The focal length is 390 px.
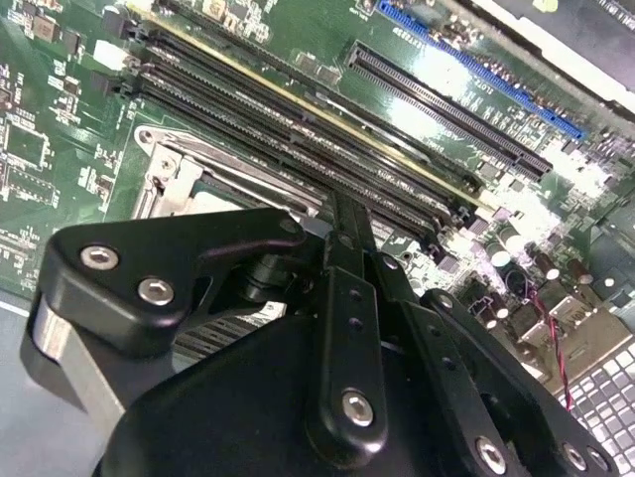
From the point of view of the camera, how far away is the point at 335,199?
0.501 ft

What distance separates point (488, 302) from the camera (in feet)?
0.617

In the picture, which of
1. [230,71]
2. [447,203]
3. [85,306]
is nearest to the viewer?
[85,306]

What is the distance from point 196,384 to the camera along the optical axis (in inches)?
2.44

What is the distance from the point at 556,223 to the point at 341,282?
133 millimetres

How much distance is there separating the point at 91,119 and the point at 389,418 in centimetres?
16.1

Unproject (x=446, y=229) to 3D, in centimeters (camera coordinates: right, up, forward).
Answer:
(5.5, 0.3, 16.6)

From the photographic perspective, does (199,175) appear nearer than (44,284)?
No

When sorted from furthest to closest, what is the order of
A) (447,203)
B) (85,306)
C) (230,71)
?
1. (447,203)
2. (230,71)
3. (85,306)

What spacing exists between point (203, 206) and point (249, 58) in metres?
0.064

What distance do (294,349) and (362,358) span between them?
14 mm

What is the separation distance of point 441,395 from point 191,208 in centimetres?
13.2

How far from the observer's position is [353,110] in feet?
0.507

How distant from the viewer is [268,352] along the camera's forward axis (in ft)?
0.245

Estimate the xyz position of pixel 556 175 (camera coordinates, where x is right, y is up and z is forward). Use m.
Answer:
(0.102, 0.026, 0.166)

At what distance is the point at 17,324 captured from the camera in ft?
0.663

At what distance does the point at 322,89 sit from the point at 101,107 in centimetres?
9.1

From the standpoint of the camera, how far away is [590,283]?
18.3 centimetres

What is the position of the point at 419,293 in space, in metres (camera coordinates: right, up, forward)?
(0.050, -0.028, 0.189)

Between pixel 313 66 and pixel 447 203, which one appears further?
pixel 447 203

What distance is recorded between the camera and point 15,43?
14.8 cm

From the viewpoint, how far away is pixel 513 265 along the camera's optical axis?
7.39 inches

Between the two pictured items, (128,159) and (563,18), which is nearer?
(563,18)
